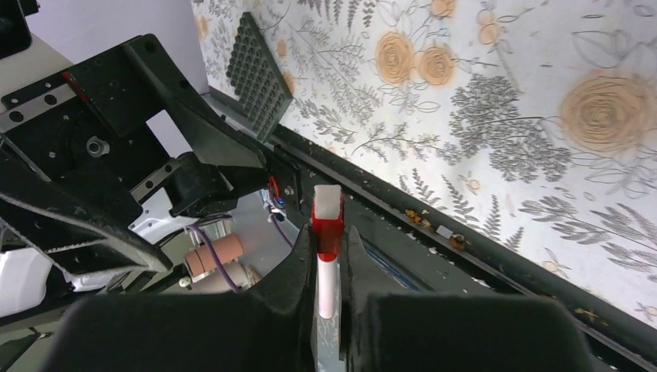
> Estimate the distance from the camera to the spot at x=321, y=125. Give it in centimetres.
about 38.1 cm
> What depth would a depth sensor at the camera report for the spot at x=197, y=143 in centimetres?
about 25.5 cm
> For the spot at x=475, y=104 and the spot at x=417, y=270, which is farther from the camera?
the spot at x=417, y=270
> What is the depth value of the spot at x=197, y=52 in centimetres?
about 68.0 cm
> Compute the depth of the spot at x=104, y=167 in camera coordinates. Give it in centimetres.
about 22.2 cm
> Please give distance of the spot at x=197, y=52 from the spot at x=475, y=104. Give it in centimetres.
about 62.9 cm
